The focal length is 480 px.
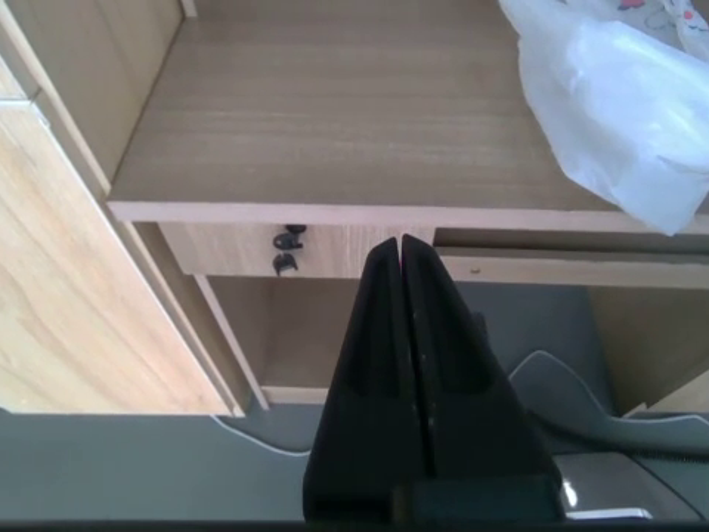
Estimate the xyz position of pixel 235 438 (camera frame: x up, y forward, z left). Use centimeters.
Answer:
(-37.0, 101.9, 25.8)

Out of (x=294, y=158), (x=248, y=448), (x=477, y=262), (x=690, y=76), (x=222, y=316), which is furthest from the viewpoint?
(x=248, y=448)

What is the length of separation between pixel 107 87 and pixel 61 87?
7.3 centimetres

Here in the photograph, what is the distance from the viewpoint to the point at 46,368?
0.783 metres

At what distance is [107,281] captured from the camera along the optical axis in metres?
0.570

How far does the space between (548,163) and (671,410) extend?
0.750 m

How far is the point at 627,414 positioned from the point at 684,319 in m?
0.283

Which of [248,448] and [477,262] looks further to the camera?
[248,448]

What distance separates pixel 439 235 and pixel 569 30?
0.236 meters

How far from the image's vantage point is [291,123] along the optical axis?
0.522 meters

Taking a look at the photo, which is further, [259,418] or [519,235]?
[259,418]

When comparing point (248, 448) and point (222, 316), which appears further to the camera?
point (248, 448)

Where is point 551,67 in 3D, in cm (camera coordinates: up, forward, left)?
(18.2, 44.4, -18.0)

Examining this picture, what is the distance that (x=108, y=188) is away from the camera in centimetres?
46.6

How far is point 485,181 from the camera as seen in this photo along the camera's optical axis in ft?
1.581

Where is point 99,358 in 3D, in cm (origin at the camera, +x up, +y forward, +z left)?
(-14.6, 74.5, 40.3)

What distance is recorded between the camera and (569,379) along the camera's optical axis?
1117 mm

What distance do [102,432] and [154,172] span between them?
79.3 centimetres

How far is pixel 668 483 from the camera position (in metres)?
0.988

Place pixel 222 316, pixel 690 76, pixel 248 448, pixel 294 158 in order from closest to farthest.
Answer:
pixel 690 76 < pixel 294 158 < pixel 222 316 < pixel 248 448

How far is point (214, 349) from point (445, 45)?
1.876 ft

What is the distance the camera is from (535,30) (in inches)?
18.57

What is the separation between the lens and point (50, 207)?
466 millimetres
